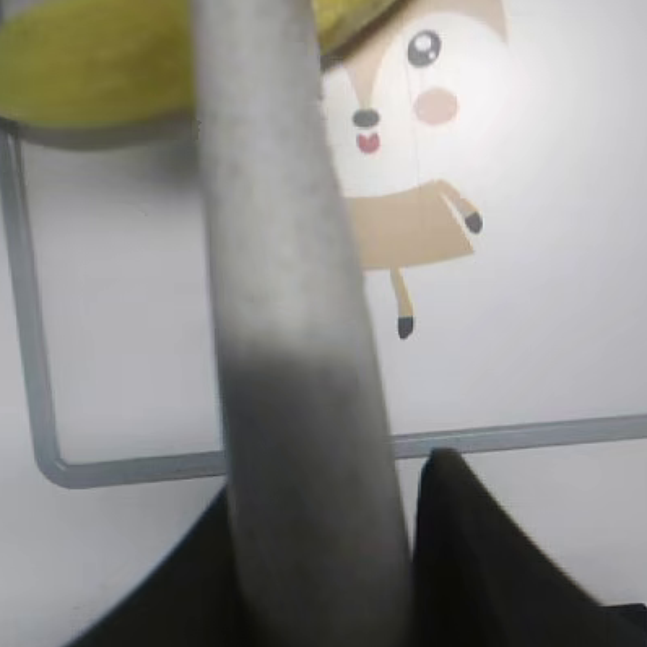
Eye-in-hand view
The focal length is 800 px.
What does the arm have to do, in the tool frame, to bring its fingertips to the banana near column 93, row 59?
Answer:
Left by 66 mm, up by 55 mm, forward by 130 mm
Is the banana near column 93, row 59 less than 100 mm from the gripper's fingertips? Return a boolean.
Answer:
False
